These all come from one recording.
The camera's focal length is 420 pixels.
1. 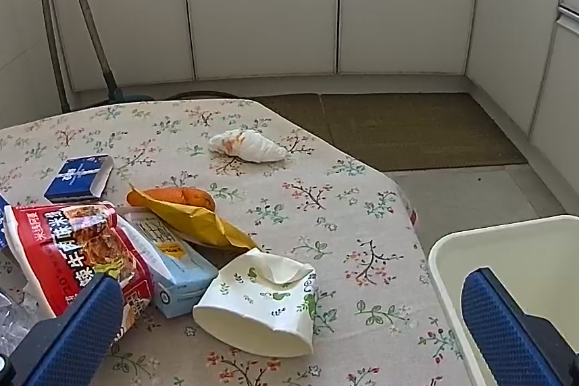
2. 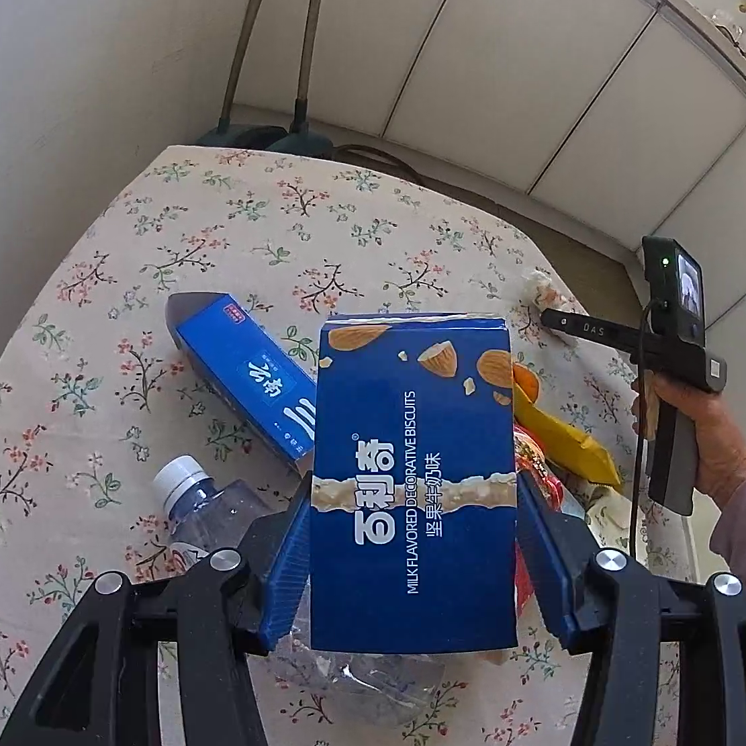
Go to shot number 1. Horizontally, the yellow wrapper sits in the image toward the left.
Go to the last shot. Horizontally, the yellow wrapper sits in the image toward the right.
